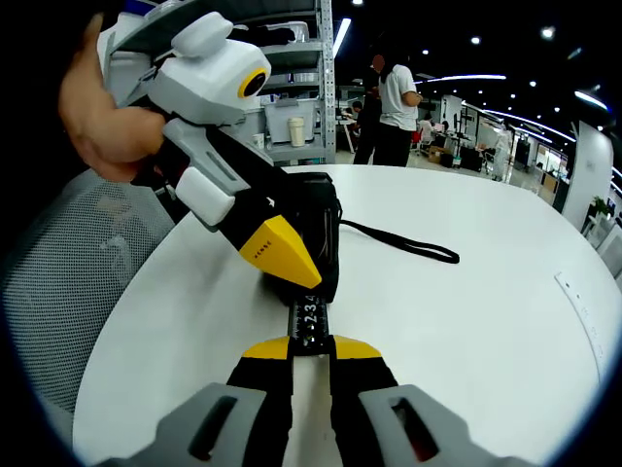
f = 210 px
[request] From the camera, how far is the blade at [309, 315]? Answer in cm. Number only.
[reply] 13.3
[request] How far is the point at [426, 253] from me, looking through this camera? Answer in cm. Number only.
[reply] 19.9
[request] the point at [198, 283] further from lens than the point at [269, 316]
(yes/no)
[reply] yes
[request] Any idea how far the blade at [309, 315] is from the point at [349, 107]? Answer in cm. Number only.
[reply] 490.5
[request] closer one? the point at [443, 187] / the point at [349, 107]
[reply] point at [443, 187]
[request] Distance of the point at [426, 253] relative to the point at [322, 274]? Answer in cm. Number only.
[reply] 13.0
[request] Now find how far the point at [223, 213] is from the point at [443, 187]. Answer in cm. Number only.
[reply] 45.5
